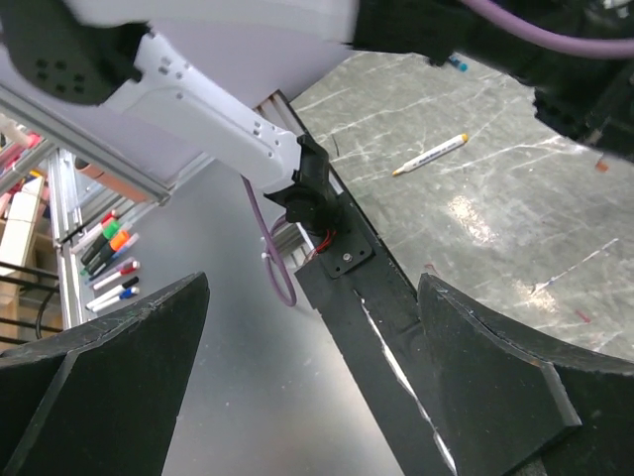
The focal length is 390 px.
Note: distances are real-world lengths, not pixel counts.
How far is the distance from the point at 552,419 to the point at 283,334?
0.500 meters

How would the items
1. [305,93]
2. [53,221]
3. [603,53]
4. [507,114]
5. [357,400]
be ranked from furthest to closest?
1. [53,221]
2. [305,93]
3. [507,114]
4. [357,400]
5. [603,53]

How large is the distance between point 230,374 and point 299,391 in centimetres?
11.5

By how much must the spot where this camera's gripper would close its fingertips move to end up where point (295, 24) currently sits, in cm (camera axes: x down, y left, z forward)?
(-15.5, 1.3, 10.0)

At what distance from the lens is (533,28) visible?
0.793 ft

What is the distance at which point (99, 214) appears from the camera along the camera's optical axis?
830 mm

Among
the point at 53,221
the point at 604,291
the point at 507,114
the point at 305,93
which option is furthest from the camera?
the point at 53,221

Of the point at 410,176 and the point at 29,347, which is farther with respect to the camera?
the point at 410,176

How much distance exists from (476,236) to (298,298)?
0.252 meters

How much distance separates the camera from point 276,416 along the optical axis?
50.1 centimetres

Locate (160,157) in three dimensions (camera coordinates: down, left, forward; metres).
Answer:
(-0.148, 0.306, 0.727)

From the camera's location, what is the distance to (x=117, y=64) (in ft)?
0.945

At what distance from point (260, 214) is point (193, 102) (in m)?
0.254

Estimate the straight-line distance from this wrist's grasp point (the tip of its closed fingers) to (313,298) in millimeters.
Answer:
398

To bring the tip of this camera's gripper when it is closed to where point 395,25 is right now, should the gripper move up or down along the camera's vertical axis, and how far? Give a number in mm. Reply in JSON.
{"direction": "up", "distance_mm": 148}

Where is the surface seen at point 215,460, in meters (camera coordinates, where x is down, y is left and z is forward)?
(0.298, 0.145, 0.513)

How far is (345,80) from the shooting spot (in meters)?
0.682

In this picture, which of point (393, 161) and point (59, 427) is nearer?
point (59, 427)

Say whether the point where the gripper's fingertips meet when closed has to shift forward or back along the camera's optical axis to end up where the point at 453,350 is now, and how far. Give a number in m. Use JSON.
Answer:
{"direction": "back", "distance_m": 0.040}

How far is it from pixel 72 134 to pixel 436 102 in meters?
0.565

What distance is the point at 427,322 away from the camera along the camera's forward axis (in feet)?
0.450

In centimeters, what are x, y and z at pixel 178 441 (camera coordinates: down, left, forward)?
(29.1, 20.7, 54.8)

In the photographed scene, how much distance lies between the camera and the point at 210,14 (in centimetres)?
24.9

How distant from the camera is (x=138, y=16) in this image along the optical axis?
250 mm

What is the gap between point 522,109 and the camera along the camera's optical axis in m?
0.524

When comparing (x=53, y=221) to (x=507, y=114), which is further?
(x=53, y=221)

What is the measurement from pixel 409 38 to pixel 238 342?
46.3cm
